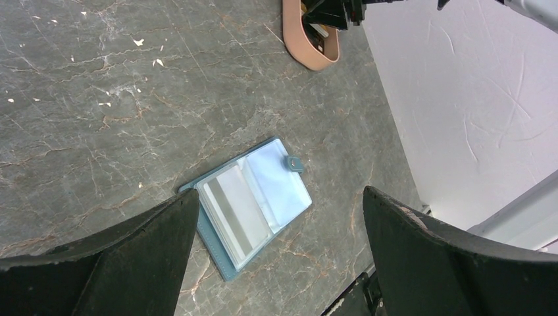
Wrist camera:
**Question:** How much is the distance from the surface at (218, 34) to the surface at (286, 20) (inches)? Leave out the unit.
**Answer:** 5.4

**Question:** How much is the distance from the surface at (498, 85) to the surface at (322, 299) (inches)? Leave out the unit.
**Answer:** 22.8

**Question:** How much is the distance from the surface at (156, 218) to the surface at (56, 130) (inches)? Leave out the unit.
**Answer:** 6.8

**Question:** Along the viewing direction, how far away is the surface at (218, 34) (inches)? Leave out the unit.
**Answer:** 14.0

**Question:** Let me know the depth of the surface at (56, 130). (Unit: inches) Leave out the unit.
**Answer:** 8.3

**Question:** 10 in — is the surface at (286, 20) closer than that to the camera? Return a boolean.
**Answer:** False

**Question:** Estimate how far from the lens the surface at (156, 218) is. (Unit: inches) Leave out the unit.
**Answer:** 3.9

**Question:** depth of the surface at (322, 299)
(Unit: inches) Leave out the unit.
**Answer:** 14.5

